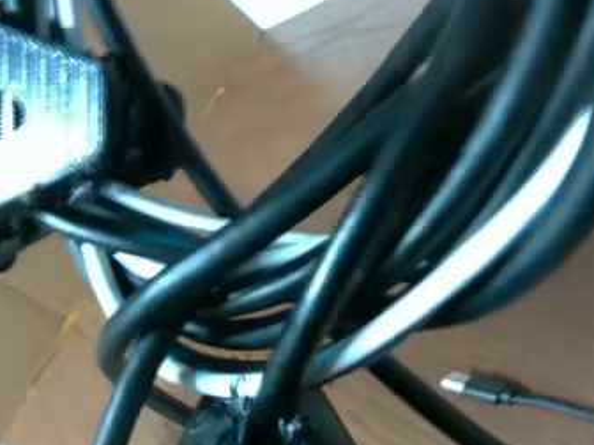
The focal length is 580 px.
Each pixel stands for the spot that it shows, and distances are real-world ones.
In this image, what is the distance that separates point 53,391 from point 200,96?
53.1 centimetres

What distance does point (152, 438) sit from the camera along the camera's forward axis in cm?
52.8

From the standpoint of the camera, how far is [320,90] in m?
0.69

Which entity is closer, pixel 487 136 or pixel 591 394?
pixel 487 136

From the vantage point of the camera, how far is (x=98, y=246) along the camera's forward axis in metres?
0.09

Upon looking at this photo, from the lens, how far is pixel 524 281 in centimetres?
6.8

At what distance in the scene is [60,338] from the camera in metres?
0.89

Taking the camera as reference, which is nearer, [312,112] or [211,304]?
[211,304]

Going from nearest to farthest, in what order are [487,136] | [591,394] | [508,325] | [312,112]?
1. [487,136]
2. [591,394]
3. [508,325]
4. [312,112]

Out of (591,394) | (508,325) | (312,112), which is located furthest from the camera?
(312,112)

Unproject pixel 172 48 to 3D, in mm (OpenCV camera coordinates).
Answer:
(-214, -298, 956)

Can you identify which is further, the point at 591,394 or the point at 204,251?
the point at 591,394

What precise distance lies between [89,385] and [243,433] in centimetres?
70.8

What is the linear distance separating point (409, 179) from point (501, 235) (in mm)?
12

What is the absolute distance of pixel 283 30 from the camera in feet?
3.10

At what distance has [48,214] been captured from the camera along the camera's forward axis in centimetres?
8.7

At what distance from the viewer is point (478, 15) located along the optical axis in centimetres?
6.6

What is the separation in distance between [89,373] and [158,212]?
720mm

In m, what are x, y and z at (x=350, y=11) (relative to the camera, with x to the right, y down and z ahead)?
(0.071, -0.283, 0.766)

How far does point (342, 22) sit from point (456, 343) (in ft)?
1.78

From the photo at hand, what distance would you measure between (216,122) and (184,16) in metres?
0.20

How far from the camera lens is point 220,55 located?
1002mm

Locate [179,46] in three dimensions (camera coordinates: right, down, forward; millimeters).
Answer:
(-203, -303, 962)
